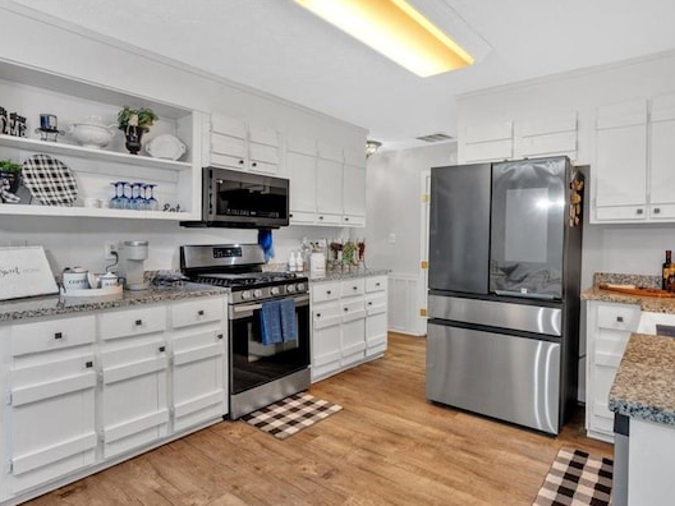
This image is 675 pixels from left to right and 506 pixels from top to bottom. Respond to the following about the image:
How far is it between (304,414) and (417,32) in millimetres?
2641

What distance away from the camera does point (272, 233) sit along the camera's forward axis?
418 centimetres

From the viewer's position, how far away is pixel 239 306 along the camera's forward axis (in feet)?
9.88

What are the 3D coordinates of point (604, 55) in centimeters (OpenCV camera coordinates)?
(184, -136, 290)

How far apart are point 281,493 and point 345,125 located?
11.7 ft

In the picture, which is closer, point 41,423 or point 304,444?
point 41,423

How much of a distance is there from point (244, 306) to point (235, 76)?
5.81 ft

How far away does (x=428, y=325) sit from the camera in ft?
11.0

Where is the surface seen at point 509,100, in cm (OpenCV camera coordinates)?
(143, -127, 351)

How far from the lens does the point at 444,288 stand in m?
3.23

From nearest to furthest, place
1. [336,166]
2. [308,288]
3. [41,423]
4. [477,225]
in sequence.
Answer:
1. [41,423]
2. [477,225]
3. [308,288]
4. [336,166]

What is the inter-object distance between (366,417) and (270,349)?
86cm

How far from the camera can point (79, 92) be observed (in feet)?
9.03

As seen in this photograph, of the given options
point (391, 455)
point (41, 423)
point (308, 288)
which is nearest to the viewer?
point (41, 423)

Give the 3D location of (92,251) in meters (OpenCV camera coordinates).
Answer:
(-1.63, -0.01, 2.89)

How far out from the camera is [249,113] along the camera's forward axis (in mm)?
3598

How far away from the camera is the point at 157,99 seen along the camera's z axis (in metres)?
2.95

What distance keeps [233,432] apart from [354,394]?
110 cm

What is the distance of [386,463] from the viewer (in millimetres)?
2517

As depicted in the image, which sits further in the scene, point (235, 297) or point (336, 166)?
point (336, 166)

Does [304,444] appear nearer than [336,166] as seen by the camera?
Yes

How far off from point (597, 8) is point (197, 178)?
2710 millimetres

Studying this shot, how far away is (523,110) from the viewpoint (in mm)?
3453
